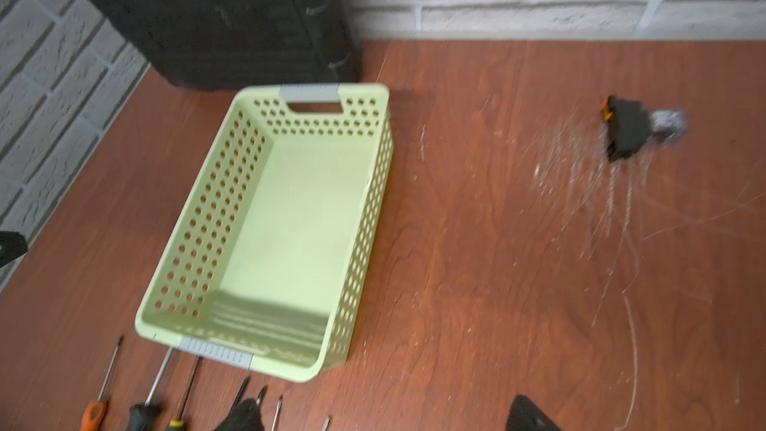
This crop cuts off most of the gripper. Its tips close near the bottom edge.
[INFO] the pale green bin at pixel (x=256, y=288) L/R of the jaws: Left
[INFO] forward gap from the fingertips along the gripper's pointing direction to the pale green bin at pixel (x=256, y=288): 0.248 m
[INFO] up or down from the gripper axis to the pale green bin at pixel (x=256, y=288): Down
